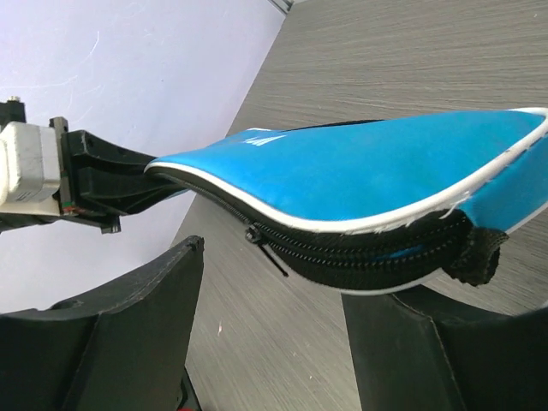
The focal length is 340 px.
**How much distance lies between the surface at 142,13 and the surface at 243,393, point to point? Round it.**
approximately 71 centimeters

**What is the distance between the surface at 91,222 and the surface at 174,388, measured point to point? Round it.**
approximately 23 centimeters

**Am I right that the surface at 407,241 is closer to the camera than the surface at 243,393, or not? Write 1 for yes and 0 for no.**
1

